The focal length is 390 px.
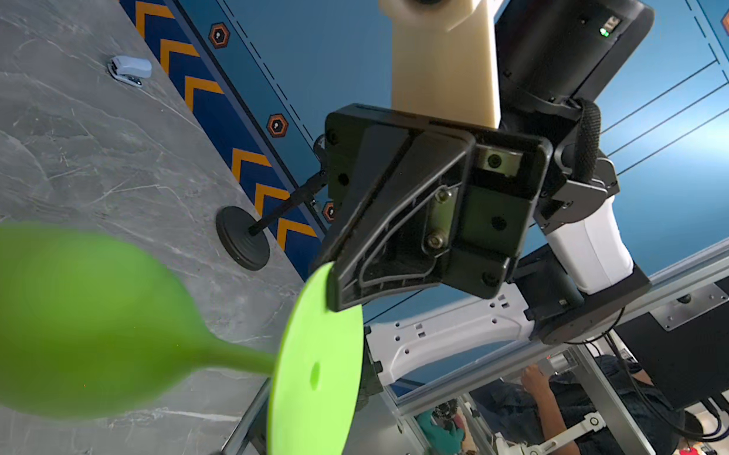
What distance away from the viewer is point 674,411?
847 mm

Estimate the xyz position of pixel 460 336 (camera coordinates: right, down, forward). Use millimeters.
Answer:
(112, 124, 484)

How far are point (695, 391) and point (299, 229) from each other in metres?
0.79

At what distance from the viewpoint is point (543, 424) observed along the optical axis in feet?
4.27

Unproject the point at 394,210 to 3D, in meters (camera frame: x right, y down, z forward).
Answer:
(0.010, -0.006, 0.148)

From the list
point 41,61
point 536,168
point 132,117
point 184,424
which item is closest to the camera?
point 536,168

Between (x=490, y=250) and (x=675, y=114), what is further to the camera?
(x=675, y=114)

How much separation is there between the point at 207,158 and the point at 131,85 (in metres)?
0.15

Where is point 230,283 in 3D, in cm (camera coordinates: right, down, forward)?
(-20.2, 7.8, 56.7)

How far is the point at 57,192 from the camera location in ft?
1.27

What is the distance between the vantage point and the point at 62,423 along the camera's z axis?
0.28 meters

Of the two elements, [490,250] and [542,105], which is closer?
[490,250]

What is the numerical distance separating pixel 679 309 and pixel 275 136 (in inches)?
33.93

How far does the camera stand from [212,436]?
40.2 centimetres

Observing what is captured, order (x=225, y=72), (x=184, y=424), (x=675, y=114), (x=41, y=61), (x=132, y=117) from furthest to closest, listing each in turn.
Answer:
(x=225, y=72) > (x=675, y=114) > (x=132, y=117) > (x=41, y=61) > (x=184, y=424)

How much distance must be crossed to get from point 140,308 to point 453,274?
137mm

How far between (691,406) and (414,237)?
0.98 metres

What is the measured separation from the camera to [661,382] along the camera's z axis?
803mm

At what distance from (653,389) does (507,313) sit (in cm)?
66.2

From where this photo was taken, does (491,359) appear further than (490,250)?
Yes

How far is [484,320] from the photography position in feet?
1.59

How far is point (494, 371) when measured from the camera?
0.79m

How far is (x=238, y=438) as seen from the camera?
0.43 meters
